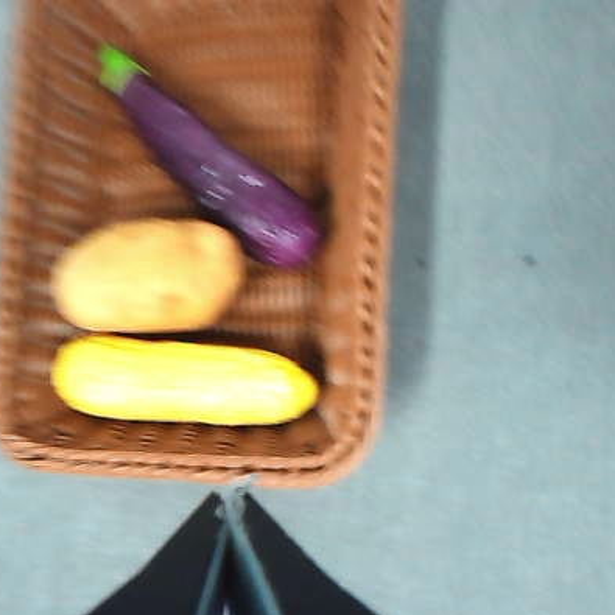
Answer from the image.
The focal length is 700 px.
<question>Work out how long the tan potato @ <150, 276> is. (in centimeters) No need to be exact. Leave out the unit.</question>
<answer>9</answer>
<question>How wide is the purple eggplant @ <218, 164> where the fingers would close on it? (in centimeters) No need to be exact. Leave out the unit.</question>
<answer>3</answer>
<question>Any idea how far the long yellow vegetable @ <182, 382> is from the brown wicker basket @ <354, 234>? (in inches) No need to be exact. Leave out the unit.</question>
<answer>4</answer>
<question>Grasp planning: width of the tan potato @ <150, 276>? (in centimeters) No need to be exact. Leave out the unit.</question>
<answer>5</answer>
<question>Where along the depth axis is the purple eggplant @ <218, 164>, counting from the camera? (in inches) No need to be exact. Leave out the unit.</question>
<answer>13</answer>
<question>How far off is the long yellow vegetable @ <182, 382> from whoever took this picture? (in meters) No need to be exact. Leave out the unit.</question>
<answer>0.34</answer>
